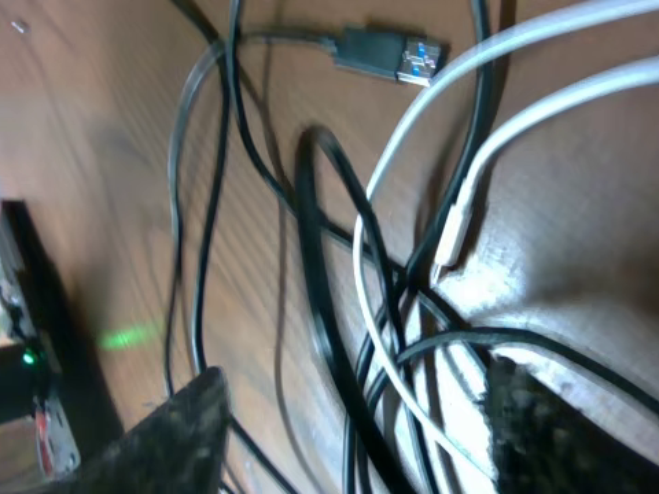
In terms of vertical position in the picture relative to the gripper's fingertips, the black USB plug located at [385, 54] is further up.
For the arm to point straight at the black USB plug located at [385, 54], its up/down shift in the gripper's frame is 0.067 m up.
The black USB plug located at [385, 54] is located 0.114 m from the end effector's fingertips.
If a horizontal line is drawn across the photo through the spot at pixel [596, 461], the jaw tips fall above it.
